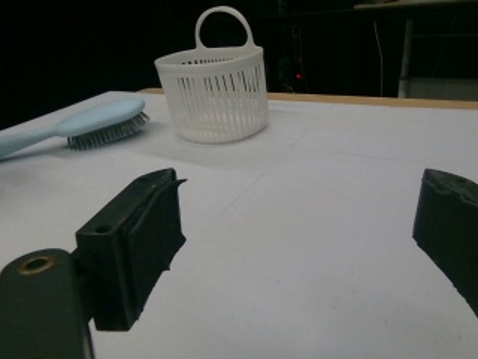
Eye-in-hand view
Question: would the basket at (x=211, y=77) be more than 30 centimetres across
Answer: No.

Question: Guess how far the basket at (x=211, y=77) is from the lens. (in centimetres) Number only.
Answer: 34.0

